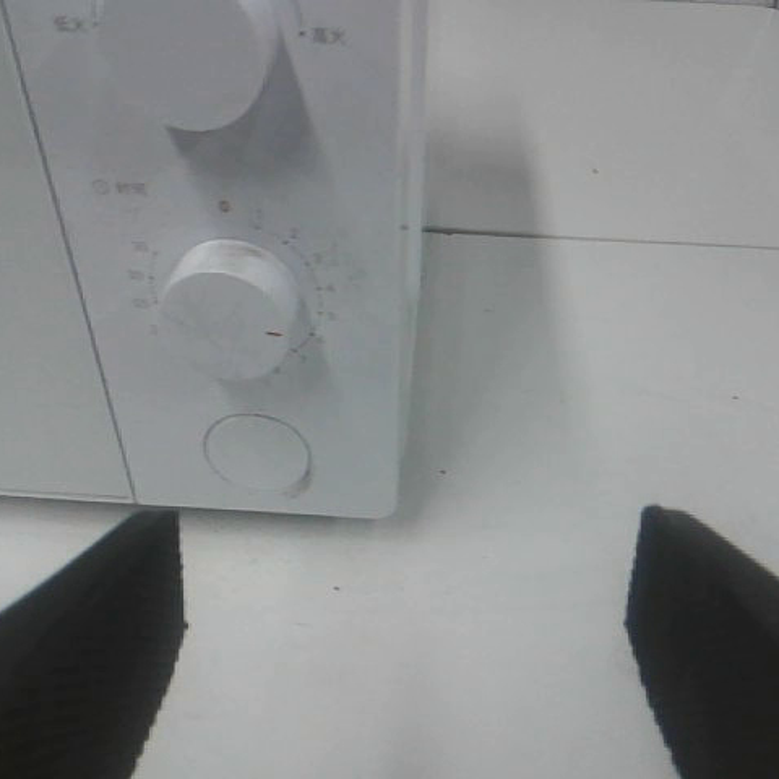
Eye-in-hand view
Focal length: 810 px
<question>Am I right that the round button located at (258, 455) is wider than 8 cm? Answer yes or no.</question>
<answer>no</answer>
